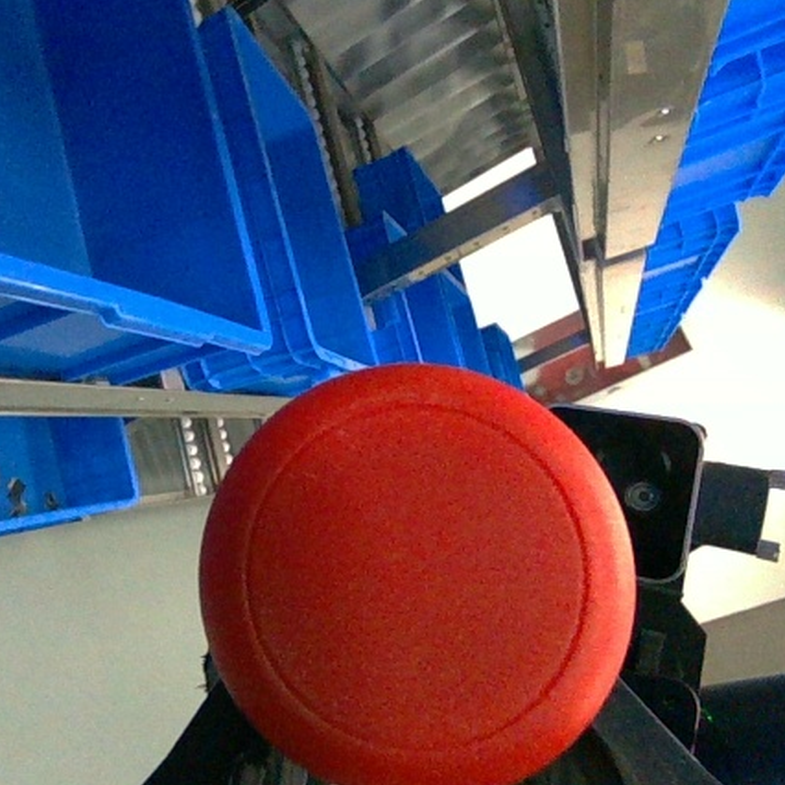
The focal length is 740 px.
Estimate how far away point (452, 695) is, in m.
0.063
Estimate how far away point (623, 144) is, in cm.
58.1
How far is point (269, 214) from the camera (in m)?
0.749
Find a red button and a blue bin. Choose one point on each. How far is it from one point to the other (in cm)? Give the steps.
Red button: pixel (417, 579), depth: about 6.4 cm
Blue bin: pixel (82, 247), depth: about 67.7 cm
Offset across the image: about 30.3 cm
Depth offset = 67.7 - 6.4 = 61.3 cm
Distance = sqrt(offset across the image^2 + depth offset^2) = sqrt(30.3^2 + 61.3^2) = 68.4 cm
